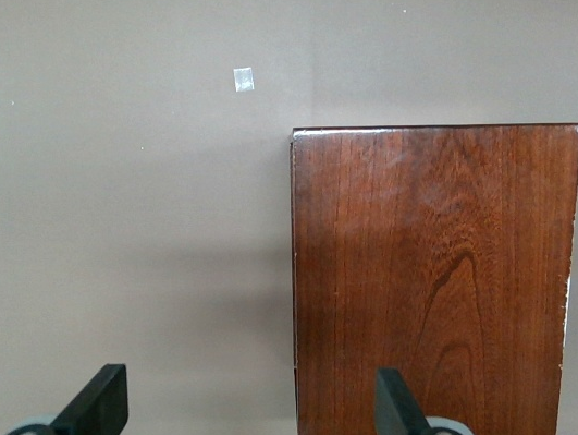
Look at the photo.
Question: Estimate depth: point column 159, row 422. No need to be exact.
Answer: 633 mm

Question: Which one is less deep in the scene, point column 384, row 342 or point column 204, row 353?
Answer: point column 384, row 342

Question: Range to point column 204, row 261? No need to be exact.
Answer: 596 mm

Question: What depth does the camera see point column 556, row 376 at? No need to be exact.
Answer: 412 mm

Question: Tell me the distance from the viewpoint to point column 459, row 215. No need to be exact.
Answer: 383 mm

Question: What is the distance between point column 459, row 215 and point column 159, row 422, measured point to point? No need to be exact.
Answer: 532 mm

Question: Looking at this photo, what's the depth of point column 219, row 186? No need to be exact.
Answer: 581 mm

Question: Give me the direct distance from point column 219, row 186 to point column 384, row 342. No need to be exact.
Answer: 305 mm

